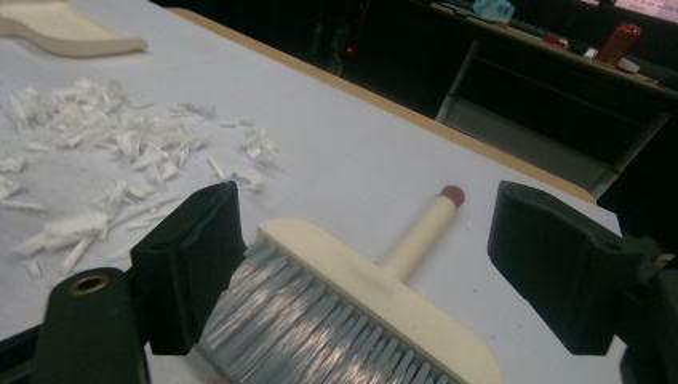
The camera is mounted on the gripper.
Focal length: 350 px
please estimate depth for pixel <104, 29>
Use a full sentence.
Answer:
The distance between the lens and pixel <104, 29> is 44.8 centimetres.
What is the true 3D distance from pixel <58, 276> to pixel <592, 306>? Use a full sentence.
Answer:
The Euclidean distance from pixel <58, 276> to pixel <592, 306> measures 22.8 centimetres.
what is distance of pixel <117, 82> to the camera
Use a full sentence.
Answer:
The depth of pixel <117, 82> is 35.4 centimetres.
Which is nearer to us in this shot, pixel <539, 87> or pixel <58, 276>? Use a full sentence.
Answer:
In the depth comparison of pixel <539, 87> and pixel <58, 276>, the closer one is pixel <58, 276>.
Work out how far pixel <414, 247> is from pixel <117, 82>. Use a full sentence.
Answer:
Pixel <414, 247> and pixel <117, 82> sit about 33.6 centimetres from each other.
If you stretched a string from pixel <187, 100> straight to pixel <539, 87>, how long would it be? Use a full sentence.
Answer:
From pixel <187, 100> to pixel <539, 87> it is 154.6 centimetres.
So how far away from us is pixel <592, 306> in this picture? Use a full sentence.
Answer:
Relative to the camera, pixel <592, 306> sits at a depth of 6.6 centimetres.
